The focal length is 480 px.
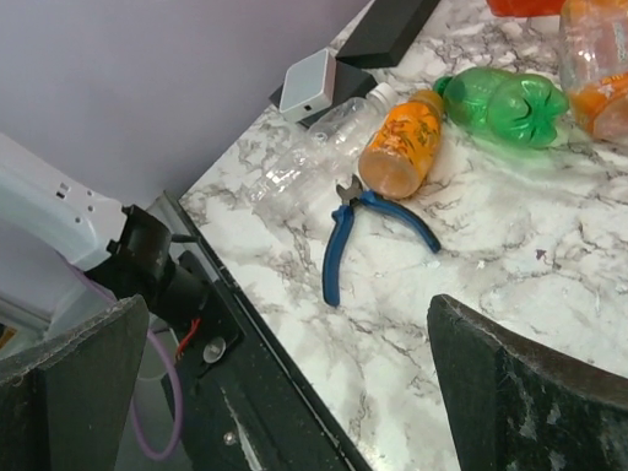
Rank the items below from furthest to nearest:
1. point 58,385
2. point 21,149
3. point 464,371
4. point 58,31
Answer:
point 58,31 → point 21,149 → point 464,371 → point 58,385

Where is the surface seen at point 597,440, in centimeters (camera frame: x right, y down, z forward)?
(3.7, 2.7, 6.2)

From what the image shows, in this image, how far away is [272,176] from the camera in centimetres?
64.1

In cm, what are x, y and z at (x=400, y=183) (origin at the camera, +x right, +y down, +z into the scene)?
(8.2, -4.9, 45.8)

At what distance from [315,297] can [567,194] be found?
24.3cm

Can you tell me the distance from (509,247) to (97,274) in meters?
0.381

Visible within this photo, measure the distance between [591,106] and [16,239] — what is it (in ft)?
2.487

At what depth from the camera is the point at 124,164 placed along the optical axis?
2.463ft

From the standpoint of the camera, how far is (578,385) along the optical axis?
77mm

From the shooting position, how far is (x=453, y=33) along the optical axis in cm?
60.2

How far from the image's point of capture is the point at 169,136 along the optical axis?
766 mm

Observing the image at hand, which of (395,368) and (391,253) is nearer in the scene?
(395,368)

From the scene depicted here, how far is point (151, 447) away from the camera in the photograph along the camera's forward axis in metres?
0.489

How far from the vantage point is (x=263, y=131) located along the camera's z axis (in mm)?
733

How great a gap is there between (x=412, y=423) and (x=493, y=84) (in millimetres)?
290

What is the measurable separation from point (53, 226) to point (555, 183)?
1.453 feet

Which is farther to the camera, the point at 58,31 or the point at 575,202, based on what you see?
the point at 58,31

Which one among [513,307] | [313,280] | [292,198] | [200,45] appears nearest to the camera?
[513,307]

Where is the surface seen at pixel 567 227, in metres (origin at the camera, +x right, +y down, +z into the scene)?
(0.198, -0.006, 0.377)

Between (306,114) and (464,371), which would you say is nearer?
(464,371)

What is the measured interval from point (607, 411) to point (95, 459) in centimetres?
10.6

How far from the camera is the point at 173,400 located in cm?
51.0

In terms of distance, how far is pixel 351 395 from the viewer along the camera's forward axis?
40.0cm
